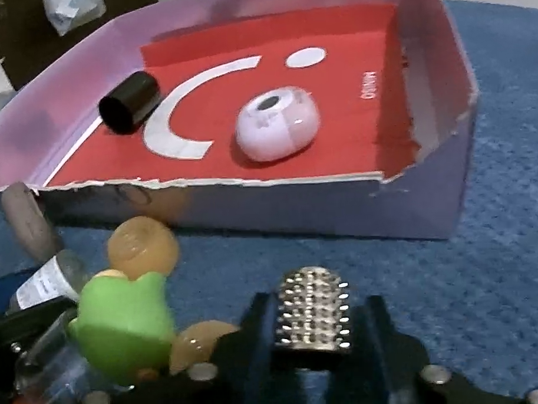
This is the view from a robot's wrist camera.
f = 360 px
Which image half, right or left, should the arm drop a lid in so it is on the other side from the green toy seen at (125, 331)? Format: JSON -> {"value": "right"}
If a fog effect that thickens with distance were added to this image, which of the black cylinder seen at (128, 104) or the green toy would stay more clearly visible? Format: JSON -> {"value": "the green toy"}
Suppose the image is a map with north at the top. Is the studded silver block seen at (311, 294) north of the pale round gadget? Format: JSON -> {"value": "no"}
Which is horizontally closer to the image's right edge, the black cylinder seen at (128, 104) or the pale round gadget? Format: JSON -> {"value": "the pale round gadget"}
To line the pale round gadget up horizontally with the green toy in the image, which way should it not slide, left or right? Format: JSON -> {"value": "right"}
If depth keying removed only the more distant of the green toy and the black cylinder seen at (128, 104), would the black cylinder seen at (128, 104) disappear from the picture? Format: JSON -> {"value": "yes"}
